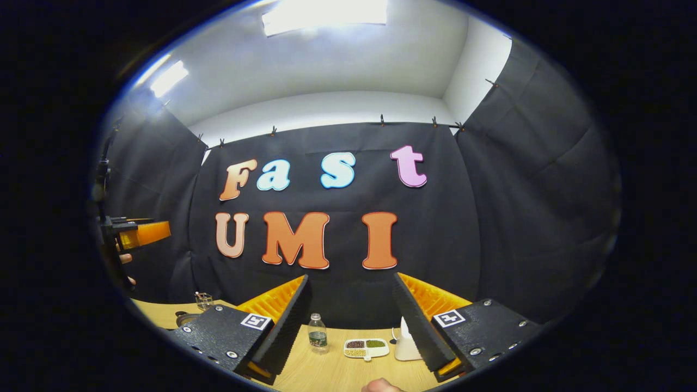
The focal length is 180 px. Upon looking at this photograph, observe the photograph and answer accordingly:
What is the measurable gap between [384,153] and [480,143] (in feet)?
2.175

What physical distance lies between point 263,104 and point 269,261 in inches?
106.74

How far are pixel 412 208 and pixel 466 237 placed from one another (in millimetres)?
367

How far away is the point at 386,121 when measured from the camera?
4.062ft

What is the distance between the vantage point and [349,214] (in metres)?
0.907

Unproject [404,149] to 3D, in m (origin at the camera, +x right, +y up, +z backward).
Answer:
(0.357, 0.377, -1.061)

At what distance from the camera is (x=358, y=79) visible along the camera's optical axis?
1.974 m

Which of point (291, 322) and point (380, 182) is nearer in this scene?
point (291, 322)

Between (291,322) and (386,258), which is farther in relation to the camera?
(386,258)

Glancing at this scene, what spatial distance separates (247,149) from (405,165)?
1225 millimetres

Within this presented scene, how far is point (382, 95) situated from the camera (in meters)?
2.145

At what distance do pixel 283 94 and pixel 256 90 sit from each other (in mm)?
474

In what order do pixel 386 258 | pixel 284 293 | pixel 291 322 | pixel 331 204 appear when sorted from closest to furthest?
1. pixel 291 322
2. pixel 284 293
3. pixel 386 258
4. pixel 331 204

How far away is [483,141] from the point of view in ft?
2.608

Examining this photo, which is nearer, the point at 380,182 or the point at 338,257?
the point at 338,257

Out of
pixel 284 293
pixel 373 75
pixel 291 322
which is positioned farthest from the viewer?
pixel 373 75

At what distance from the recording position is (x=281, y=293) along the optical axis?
105 mm

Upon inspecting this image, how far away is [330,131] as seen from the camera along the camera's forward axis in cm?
119.4

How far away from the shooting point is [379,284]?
0.749 metres

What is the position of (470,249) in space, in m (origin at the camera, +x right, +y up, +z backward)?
(0.651, -0.299, -0.741)

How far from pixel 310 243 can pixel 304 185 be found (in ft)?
1.262

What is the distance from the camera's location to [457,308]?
0.062 metres

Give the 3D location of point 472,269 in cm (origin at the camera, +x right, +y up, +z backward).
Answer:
(65.1, -41.6, -68.9)
